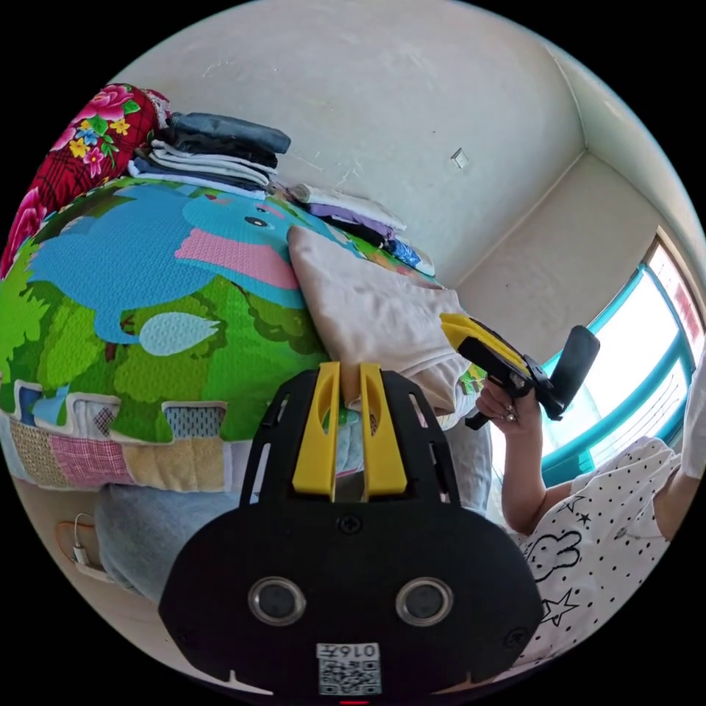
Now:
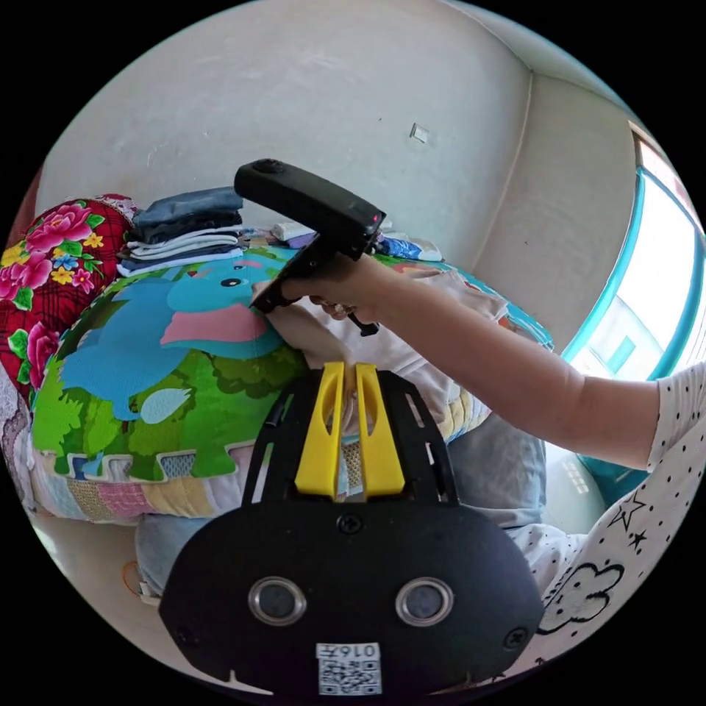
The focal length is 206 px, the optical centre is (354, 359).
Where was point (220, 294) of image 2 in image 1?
[247, 229]
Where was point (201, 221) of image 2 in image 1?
[240, 149]
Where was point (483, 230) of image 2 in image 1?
[473, 262]
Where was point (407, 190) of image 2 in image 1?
[426, 202]
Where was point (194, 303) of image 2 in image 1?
[217, 227]
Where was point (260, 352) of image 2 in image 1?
[299, 305]
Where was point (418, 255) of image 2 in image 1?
[416, 264]
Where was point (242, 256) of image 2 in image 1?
[263, 200]
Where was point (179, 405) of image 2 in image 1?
[202, 338]
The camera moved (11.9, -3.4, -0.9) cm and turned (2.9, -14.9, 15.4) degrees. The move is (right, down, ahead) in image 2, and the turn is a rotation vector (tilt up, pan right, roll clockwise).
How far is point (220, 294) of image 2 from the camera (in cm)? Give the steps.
Match in image 1: (247, 229)
Lens distortion: too large to triangulate
Depth ≈ 37.5 cm
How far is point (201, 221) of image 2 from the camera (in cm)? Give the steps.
Match in image 1: (240, 149)
Lens distortion: too large to triangulate
Depth ≈ 43.2 cm
